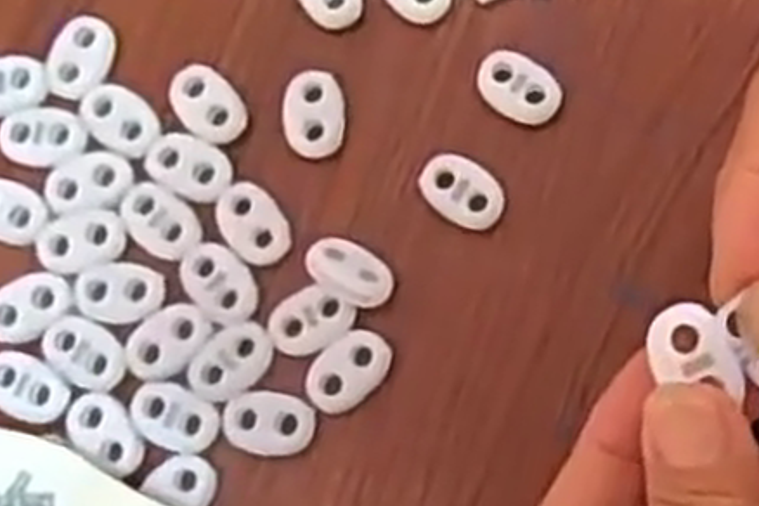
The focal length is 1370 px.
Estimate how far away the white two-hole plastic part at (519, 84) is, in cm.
35.3
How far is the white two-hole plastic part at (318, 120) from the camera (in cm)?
35.4
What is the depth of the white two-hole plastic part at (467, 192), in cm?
34.9
